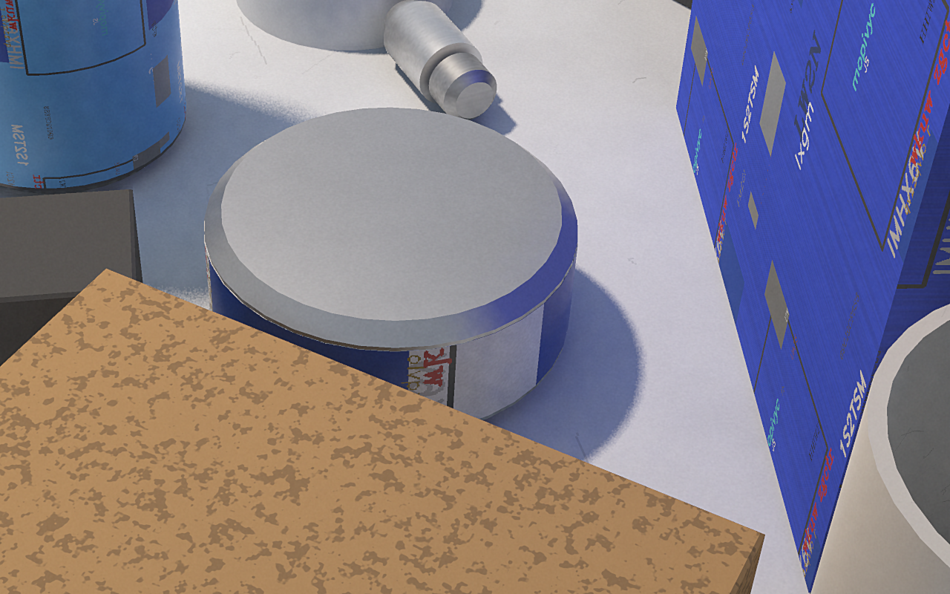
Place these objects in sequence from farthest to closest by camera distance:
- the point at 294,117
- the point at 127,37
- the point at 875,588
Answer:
the point at 294,117 > the point at 127,37 > the point at 875,588

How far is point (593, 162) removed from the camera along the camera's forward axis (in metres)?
0.451

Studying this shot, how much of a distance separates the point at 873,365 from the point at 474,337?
0.291ft

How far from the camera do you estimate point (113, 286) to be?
0.345 m

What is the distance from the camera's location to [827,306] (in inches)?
12.88

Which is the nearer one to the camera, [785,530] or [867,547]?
[867,547]

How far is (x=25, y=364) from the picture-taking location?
327 millimetres

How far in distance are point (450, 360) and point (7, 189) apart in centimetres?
14.5

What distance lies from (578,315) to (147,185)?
11.9 cm

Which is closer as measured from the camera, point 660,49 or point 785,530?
point 785,530

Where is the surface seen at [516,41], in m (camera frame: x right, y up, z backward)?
(0.012, 0.076, -0.494)

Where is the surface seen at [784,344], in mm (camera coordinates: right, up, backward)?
(67, -10, -359)

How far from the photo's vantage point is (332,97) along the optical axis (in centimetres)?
46.8

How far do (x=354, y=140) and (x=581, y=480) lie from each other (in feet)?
0.394

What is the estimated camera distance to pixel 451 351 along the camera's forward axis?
0.351m

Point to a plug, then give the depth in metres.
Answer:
[439,59], 0.456 metres

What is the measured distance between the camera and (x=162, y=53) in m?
0.421

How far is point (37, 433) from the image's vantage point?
31.3 cm
